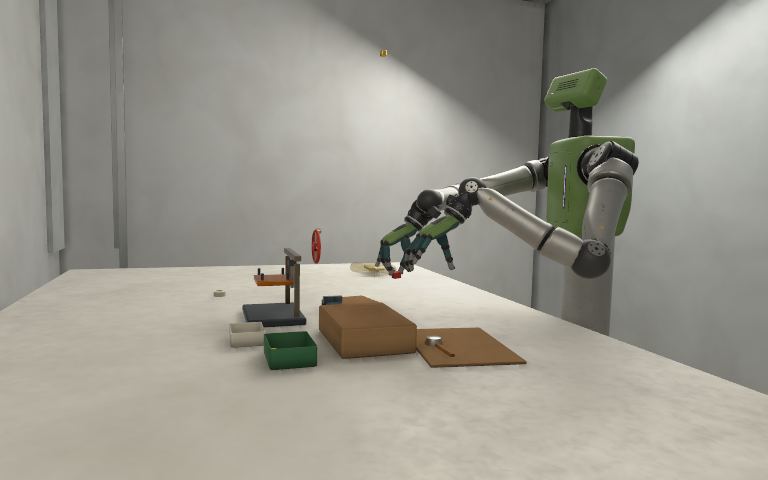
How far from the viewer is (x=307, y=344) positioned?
1.24 metres

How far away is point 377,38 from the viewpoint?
12.030 ft

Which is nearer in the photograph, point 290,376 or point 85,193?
point 290,376

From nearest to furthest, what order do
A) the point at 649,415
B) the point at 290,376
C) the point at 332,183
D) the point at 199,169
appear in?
the point at 649,415 → the point at 290,376 → the point at 199,169 → the point at 332,183

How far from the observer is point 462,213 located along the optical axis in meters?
1.36

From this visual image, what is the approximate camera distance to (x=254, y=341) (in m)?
1.28

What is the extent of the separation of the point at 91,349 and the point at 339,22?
2.92m

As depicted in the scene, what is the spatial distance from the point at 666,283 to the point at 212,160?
2.79 m

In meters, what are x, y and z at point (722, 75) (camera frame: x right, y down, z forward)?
(1.682, -0.817, 2.681)

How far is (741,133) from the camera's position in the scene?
8.493 ft

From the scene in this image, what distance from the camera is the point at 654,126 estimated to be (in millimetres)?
3090

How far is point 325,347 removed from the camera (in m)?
1.29

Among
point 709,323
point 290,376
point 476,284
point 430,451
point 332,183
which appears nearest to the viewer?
point 430,451

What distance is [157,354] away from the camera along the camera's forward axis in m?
1.21

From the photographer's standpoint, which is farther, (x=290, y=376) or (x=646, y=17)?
(x=646, y=17)

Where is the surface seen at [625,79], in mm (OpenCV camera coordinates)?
(1477, -982, 3300)

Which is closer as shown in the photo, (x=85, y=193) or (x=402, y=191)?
(x=85, y=193)

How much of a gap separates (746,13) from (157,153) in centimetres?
324.1

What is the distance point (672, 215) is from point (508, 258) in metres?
1.36

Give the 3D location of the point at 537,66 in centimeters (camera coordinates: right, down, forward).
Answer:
(115.7, -130.8, 406.9)

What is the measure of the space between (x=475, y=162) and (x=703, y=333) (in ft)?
6.12

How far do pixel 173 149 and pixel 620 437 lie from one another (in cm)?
312.0

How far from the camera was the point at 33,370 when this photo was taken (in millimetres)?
1086
